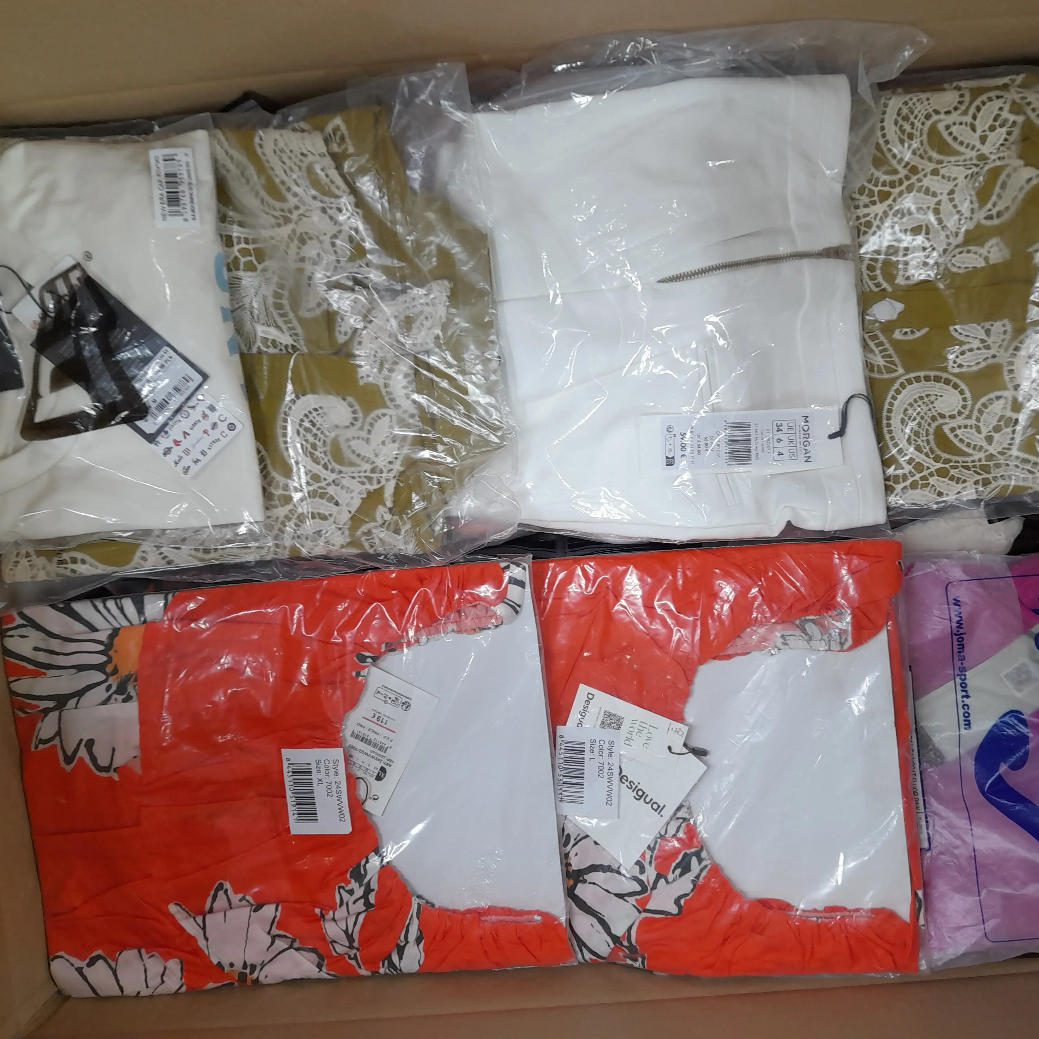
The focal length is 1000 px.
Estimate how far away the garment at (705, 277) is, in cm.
57.6
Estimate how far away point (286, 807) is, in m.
0.602
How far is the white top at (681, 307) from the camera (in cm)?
57.6
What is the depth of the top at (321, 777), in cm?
61.9
